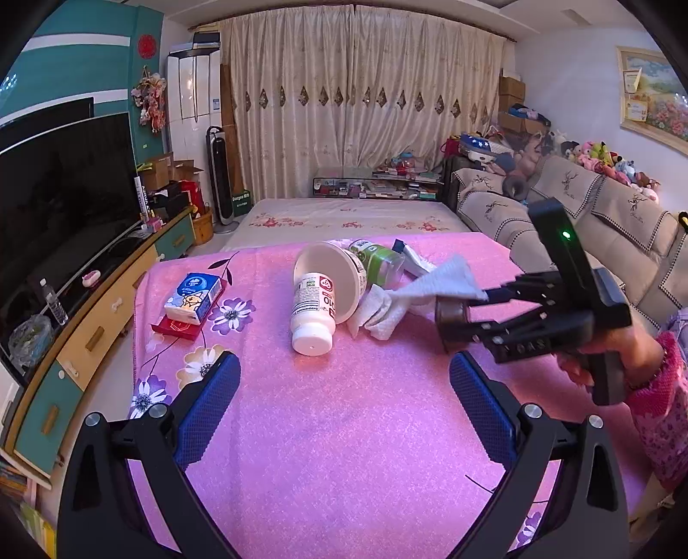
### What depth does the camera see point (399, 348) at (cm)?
27.3 cm.

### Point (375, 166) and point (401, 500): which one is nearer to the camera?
Point (401, 500).

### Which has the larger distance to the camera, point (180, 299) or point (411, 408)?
Point (180, 299).

